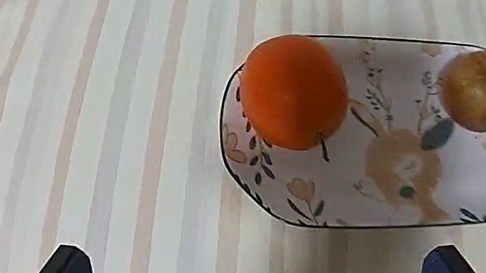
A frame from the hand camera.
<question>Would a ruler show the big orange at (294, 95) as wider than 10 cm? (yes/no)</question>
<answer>No</answer>
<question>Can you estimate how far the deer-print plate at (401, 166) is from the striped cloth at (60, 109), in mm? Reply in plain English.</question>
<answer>Between the striped cloth at (60, 109) and the deer-print plate at (401, 166), the distance is 288 mm.</answer>
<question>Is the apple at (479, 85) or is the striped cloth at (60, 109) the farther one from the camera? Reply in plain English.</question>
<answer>Given the apple at (479, 85) and the striped cloth at (60, 109), the farther one from the lens is the striped cloth.</answer>
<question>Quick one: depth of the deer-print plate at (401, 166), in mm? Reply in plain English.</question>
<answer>Relative to the camera, the deer-print plate at (401, 166) sits at a depth of 339 mm.</answer>
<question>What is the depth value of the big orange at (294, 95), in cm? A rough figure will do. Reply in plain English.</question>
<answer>In camera coordinates, the big orange at (294, 95) has a depth of 29 cm.</answer>
